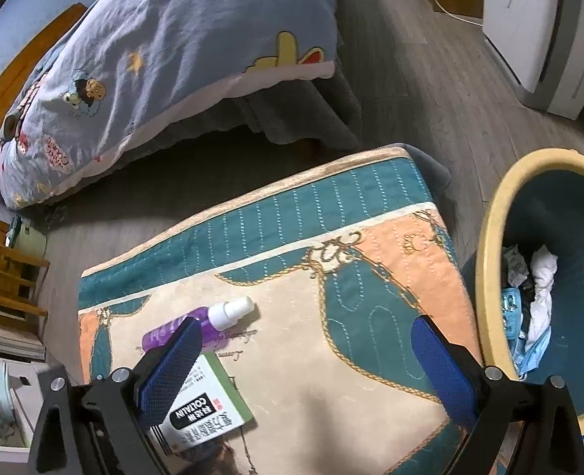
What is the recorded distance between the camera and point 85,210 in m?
0.864

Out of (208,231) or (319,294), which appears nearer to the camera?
(319,294)

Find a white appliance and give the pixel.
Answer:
[547,35]

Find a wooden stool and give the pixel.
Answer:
[5,281]

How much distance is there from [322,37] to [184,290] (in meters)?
0.290

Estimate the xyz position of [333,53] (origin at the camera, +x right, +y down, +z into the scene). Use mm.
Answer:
(39, -191, 218)

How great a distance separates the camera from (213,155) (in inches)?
25.57

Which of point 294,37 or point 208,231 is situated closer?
point 294,37

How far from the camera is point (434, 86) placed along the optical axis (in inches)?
20.23

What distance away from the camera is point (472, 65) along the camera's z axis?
50.3 cm

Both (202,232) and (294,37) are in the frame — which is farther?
(202,232)

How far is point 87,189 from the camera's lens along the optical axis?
0.926 meters

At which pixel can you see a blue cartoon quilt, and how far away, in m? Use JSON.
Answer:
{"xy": [162, 69], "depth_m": 0.255}

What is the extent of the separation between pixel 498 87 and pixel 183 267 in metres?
0.833

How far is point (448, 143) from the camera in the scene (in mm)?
450

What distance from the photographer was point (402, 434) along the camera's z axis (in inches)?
5.52

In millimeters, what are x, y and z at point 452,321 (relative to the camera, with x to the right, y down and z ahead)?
(116, 61, 157)

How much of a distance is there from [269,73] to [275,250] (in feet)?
0.590

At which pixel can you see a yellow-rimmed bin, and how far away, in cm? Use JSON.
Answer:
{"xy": [492, 268], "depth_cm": 13.3}

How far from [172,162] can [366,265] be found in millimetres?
706

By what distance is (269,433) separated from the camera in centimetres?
17.4
